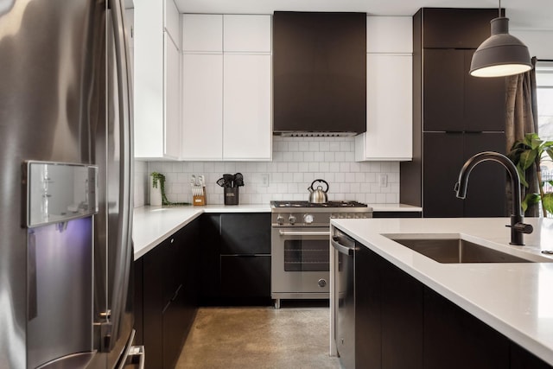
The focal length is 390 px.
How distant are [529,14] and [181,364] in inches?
162

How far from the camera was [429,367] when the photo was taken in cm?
103

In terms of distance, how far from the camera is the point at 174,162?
3.88 meters

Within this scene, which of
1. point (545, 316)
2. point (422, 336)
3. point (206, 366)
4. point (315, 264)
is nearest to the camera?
point (545, 316)

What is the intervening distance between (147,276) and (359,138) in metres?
2.73

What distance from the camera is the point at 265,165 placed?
3.95m

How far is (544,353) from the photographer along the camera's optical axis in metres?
0.56

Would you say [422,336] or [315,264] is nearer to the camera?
[422,336]

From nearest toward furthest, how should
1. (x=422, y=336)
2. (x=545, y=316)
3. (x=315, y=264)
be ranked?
(x=545, y=316) < (x=422, y=336) < (x=315, y=264)

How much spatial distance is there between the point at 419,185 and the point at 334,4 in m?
1.75

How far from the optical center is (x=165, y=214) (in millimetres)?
2918

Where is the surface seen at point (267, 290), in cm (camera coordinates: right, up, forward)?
(-8, -92, 340)

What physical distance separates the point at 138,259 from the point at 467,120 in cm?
309

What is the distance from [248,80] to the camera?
3.61 meters

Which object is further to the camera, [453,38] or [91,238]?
[453,38]

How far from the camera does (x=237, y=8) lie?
348cm

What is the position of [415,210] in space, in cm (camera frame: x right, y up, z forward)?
(121, -23, 344)

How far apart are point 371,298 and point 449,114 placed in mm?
2444

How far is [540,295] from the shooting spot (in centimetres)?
81

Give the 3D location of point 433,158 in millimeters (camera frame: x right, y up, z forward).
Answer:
(1376, 227, 3453)

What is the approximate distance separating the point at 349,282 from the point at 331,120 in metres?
1.94

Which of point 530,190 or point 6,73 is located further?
point 530,190

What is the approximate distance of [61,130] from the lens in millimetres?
660
